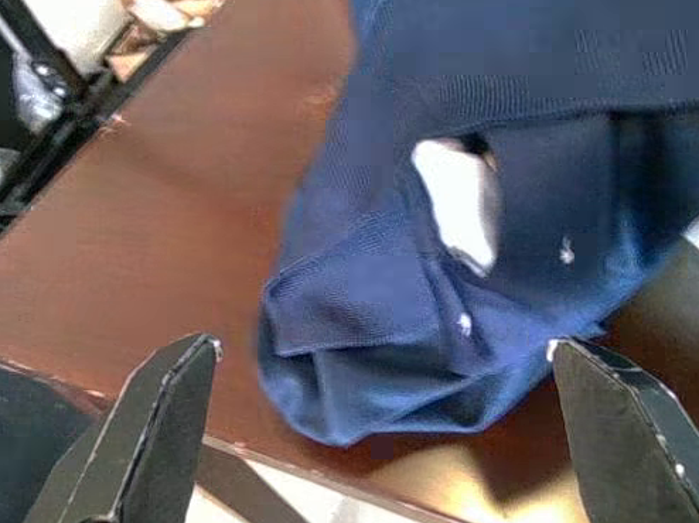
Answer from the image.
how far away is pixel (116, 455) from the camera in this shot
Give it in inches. 2.8in.
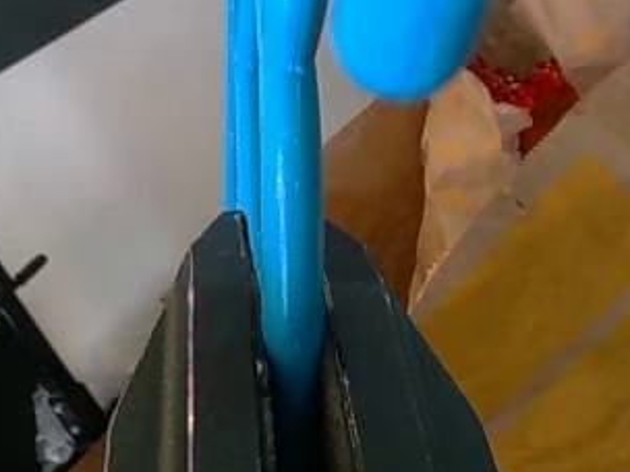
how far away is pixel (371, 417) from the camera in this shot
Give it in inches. 2.9in.
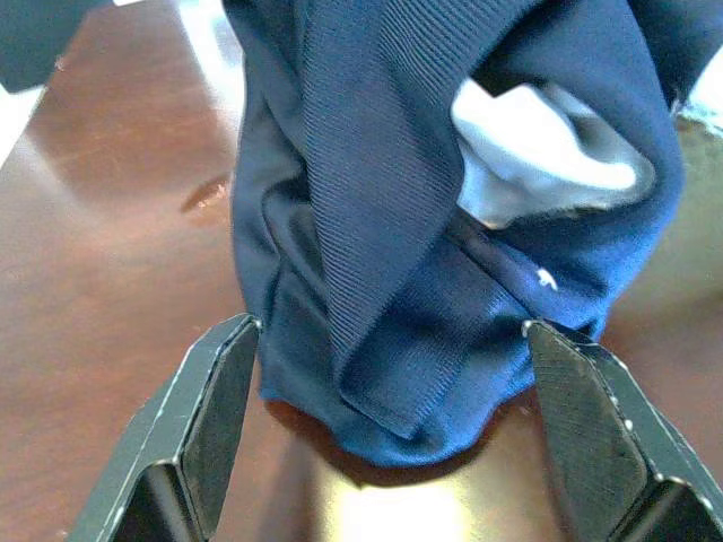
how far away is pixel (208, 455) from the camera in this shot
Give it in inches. 3.0in.
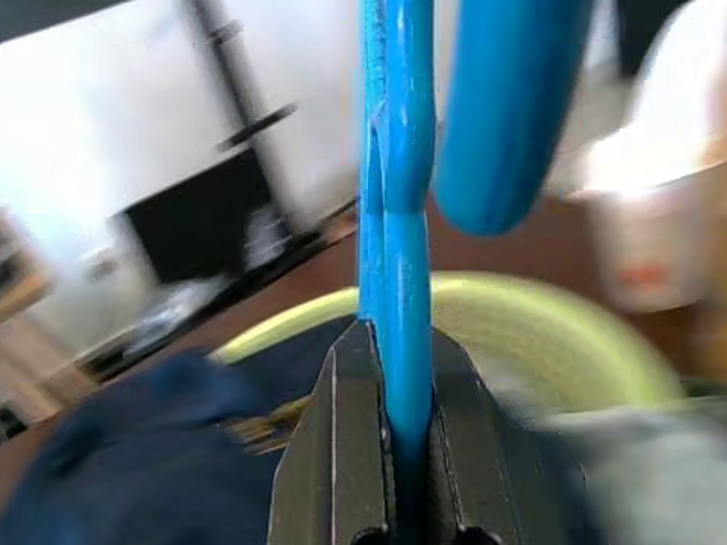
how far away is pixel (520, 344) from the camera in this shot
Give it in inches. 13.9in.
